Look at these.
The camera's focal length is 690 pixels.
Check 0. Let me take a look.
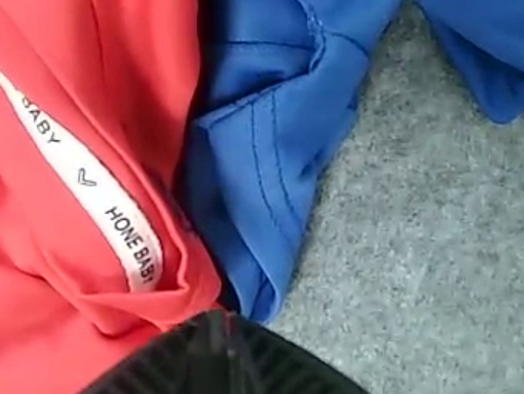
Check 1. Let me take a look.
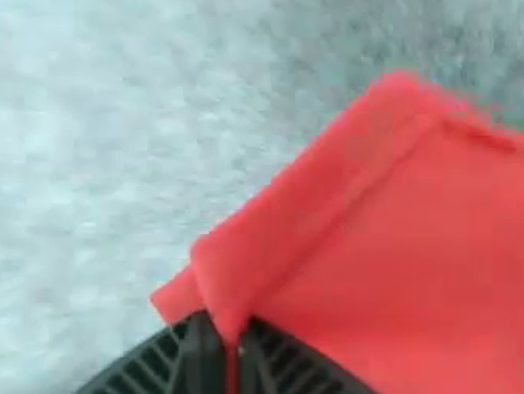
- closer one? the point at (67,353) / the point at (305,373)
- the point at (305,373)
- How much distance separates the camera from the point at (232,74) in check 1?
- 0.30m
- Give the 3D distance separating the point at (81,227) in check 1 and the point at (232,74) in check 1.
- 0.10m
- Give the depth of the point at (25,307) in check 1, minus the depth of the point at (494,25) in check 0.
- 0.14m
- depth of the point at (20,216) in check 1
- 0.33m
